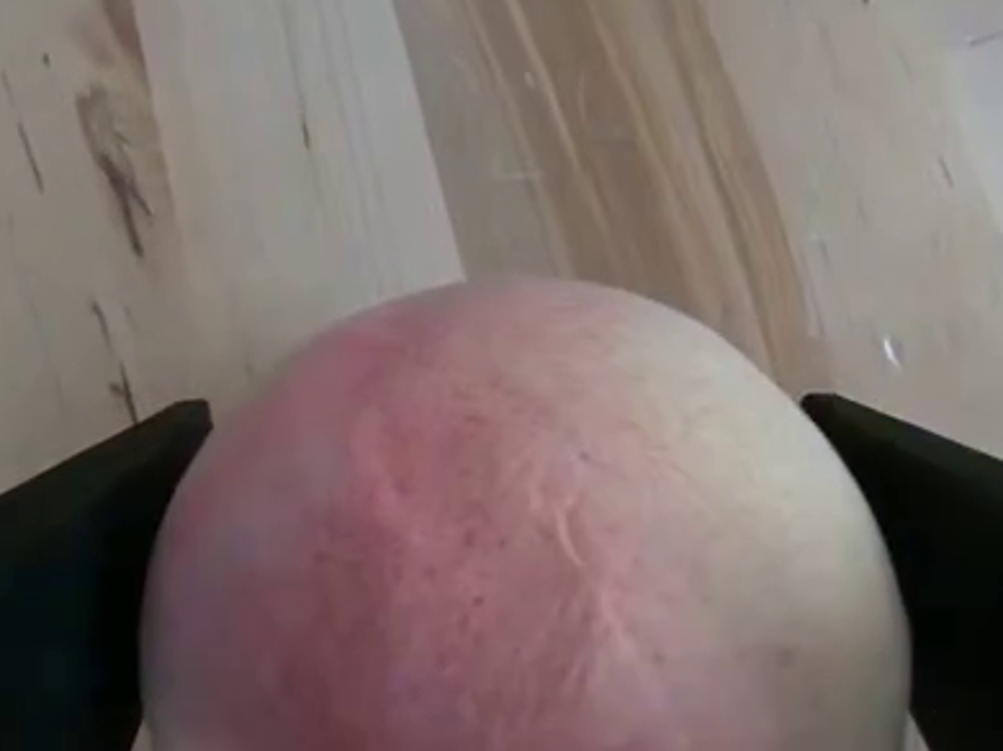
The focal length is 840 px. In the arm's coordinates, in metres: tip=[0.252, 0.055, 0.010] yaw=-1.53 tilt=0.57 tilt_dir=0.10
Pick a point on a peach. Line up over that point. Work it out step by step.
Peach: at (525, 520)
Spot straight below the gripper: (518, 428)
Gap right in the image ≈ -0.002 m
Gap up in the image ≈ -0.009 m
Image right, in the arm's axes = (cos(yaw), sin(yaw)) = (cos(-1.53), sin(-1.53)) = (0.041, -0.999)
Image up, in the arm's axes = (-sin(yaw), cos(yaw)) = (0.999, 0.041)
Move = gap right · image right + gap up · image up = -0.002 · (0.041, -0.999) + (-0.009) · (0.999, 0.041) = (-0.009, 0.002) m
New position = tip + move = (0.252, 0.055) + (-0.009, 0.002) = (0.243, 0.057) m
Length of the move = √((-0.009)² + 0.002²) = 0.009 m
Lined up already (within 0.02 m)? 0.009 < 0.02, so yes
